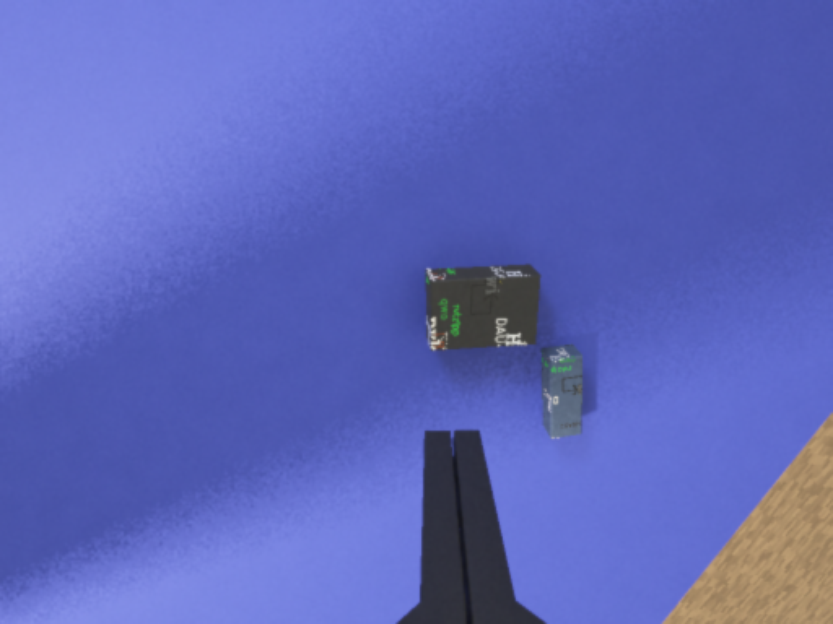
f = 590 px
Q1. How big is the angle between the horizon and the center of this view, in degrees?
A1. 67

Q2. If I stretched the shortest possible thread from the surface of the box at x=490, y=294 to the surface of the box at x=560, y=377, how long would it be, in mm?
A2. 15

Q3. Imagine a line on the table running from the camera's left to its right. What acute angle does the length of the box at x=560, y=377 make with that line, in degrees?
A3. 84

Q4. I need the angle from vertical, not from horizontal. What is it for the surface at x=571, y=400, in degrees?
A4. 89

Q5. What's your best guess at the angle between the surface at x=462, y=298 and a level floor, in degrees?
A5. 0

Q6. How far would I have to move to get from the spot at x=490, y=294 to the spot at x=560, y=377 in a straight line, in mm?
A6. 67

